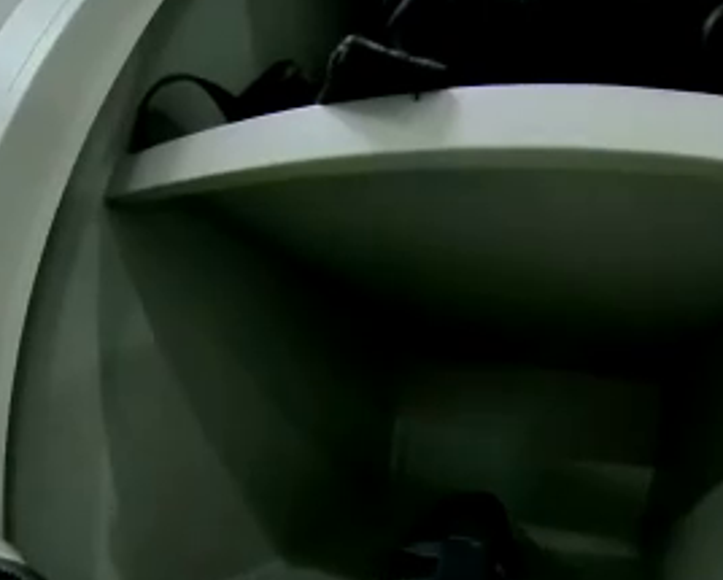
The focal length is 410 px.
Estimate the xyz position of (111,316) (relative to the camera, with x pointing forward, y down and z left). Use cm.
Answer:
(17.3, 0.8, 10.9)

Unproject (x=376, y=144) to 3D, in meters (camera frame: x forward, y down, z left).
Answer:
(0.112, -0.040, -0.003)

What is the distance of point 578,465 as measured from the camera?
0.33m

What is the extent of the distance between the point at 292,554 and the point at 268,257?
212 millimetres

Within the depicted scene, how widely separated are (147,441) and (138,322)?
0.183 feet

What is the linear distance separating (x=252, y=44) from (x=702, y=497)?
379 millimetres

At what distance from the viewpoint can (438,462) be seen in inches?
15.66

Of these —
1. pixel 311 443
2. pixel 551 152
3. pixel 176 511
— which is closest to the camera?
pixel 551 152

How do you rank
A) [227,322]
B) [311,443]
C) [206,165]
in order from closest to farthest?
[206,165] < [227,322] < [311,443]

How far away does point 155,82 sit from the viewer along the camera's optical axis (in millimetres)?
172

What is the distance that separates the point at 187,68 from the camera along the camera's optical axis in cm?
18.4

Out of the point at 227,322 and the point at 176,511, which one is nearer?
the point at 176,511

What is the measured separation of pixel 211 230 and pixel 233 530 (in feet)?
0.57

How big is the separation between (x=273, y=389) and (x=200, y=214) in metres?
0.12

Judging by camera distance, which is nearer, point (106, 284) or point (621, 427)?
point (106, 284)

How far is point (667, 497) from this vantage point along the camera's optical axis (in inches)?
9.38

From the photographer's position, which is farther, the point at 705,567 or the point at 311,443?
the point at 311,443

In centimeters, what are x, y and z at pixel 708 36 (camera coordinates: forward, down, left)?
(10.0, -9.5, -10.9)

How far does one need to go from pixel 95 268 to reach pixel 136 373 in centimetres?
4.9

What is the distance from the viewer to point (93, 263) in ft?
0.55

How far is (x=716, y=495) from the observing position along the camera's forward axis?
157mm

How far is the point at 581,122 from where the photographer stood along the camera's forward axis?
86mm

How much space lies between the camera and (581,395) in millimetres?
355
